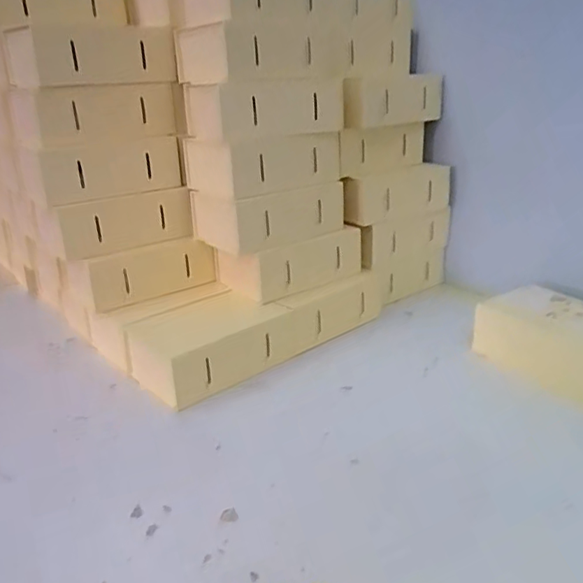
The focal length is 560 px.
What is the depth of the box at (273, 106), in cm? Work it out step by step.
Opposite edges: (185, 114), (343, 103)
True size ≈ 19.0 cm
Size in pixels = √((343 − 185)² + (114 − 103)²) = 158 px
Depth = focal length × true size / size in pixels = 560 × 19.0 / 158 = 67.3 cm
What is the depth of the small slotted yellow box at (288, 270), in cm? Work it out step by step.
Opposite edges: (219, 281), (361, 252)
True size ≈ 18.5 cm
Size in pixels = √((361 − 219)² + (281 − 252)²) = 145 px
Depth = focal length × true size / size in pixels = 560 × 18.5 / 145 = 71.4 cm
